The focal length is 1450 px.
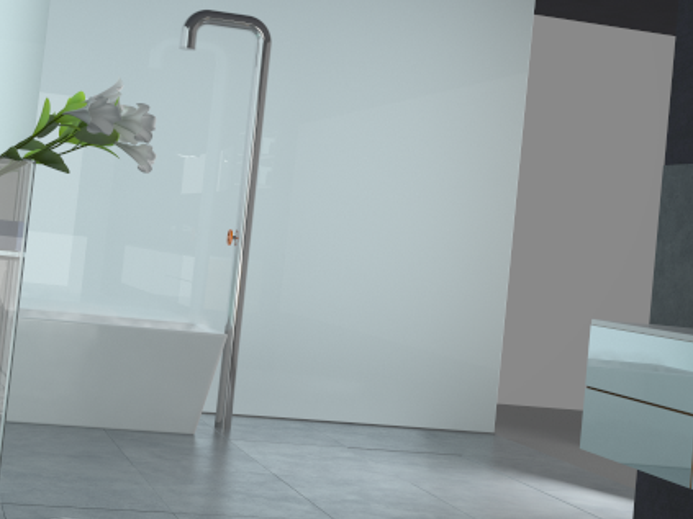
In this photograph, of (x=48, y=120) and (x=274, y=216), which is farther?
(x=274, y=216)

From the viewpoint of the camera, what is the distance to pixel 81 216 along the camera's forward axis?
10316 mm

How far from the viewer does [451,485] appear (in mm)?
8420

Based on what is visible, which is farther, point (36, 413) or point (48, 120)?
point (36, 413)

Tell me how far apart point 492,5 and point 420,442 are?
3.41 meters

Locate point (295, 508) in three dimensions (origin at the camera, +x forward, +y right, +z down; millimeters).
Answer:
(7145, -248, 1204)

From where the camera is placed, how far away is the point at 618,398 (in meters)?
6.00

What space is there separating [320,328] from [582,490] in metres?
2.74

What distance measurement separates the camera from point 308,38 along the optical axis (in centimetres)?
1074

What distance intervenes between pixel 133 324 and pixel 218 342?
0.56 m

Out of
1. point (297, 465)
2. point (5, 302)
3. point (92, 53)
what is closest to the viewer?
point (5, 302)

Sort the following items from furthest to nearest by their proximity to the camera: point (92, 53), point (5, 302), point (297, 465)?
point (92, 53), point (297, 465), point (5, 302)

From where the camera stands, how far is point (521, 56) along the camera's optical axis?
11.2 m

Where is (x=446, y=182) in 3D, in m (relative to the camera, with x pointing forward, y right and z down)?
(11.08, 0.76, -0.59)

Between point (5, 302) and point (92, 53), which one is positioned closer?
point (5, 302)

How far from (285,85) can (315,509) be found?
435 cm

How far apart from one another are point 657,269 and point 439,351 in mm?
3980

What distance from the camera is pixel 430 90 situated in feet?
36.1

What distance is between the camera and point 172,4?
10449 millimetres

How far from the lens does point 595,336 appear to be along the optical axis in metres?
6.24

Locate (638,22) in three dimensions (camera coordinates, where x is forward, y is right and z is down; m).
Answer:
(14.04, 2.83, -2.31)

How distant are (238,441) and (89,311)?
127 cm

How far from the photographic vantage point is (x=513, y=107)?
11.2 m
